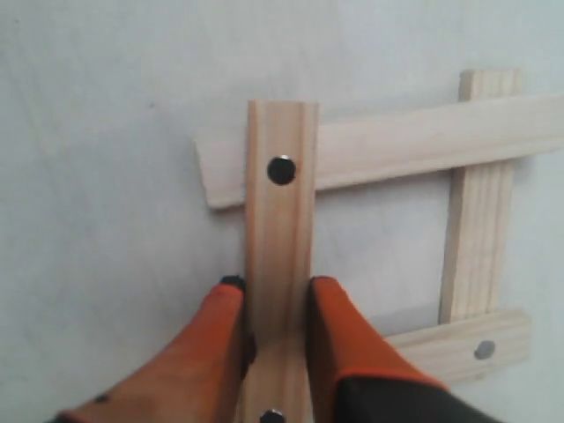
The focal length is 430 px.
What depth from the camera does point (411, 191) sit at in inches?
5.61

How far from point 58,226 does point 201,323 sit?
0.05 meters

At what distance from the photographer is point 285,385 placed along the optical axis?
0.378 feet

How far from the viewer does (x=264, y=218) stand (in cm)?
10.9

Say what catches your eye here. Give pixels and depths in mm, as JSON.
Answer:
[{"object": "holed stick", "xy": [280, 229], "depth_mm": 110}, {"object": "plain stick", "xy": [424, 136], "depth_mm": 125}]

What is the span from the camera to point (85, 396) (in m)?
0.13

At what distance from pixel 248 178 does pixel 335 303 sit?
36mm

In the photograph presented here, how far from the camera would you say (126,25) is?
10.8 centimetres

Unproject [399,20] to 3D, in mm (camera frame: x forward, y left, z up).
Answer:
(127, -34, 50)

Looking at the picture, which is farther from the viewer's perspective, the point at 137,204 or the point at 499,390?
the point at 499,390

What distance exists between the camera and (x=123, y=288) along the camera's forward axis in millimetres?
125

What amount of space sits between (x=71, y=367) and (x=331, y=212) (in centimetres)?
8.9

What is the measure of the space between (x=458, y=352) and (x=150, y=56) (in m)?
0.14

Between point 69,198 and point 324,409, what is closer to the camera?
point 324,409

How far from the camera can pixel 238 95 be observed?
12.0 cm

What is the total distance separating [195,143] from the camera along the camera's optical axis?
111mm

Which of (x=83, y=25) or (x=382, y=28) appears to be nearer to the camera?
(x=83, y=25)

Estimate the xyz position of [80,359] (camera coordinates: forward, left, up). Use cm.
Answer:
(12.7, 5.8, -4.8)
